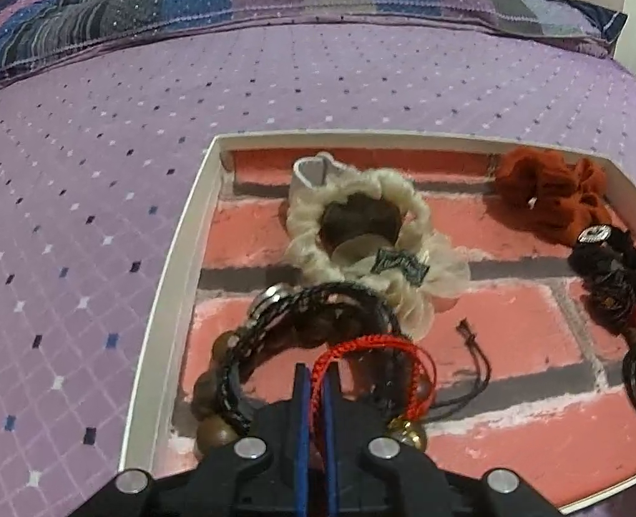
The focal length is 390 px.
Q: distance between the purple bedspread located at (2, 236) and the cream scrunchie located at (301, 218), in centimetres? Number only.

25.8

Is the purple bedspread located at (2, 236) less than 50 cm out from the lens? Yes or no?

yes

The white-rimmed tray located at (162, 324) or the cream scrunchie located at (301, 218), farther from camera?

cream scrunchie

